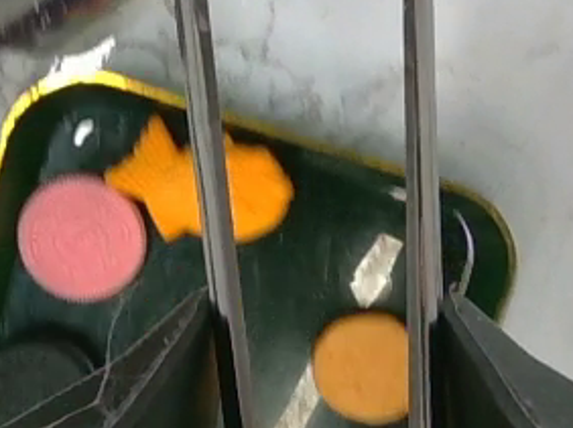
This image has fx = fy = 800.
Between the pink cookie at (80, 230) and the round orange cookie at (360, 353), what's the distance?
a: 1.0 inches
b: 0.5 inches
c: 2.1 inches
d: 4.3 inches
d
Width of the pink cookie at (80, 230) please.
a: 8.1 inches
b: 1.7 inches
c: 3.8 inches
b
